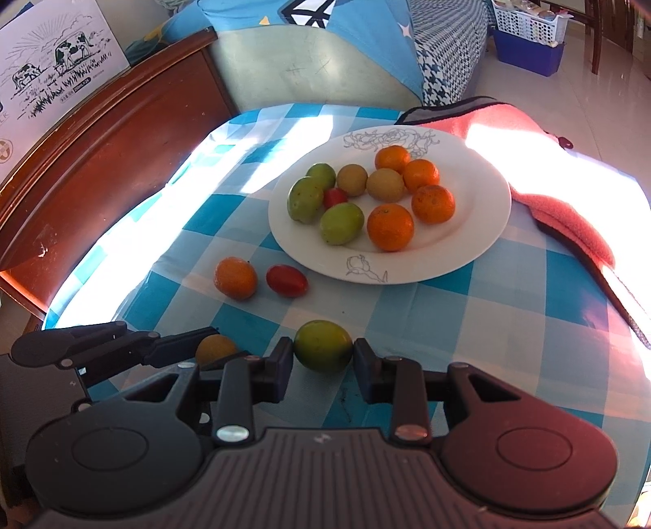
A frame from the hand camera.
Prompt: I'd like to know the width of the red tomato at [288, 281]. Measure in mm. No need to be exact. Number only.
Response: 21

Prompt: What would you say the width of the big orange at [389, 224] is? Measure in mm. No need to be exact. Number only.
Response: 32

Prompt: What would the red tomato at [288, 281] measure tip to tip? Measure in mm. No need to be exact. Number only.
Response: 31

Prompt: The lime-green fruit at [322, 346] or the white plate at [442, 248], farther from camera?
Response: white plate

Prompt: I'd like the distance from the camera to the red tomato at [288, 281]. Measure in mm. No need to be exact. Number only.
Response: 203

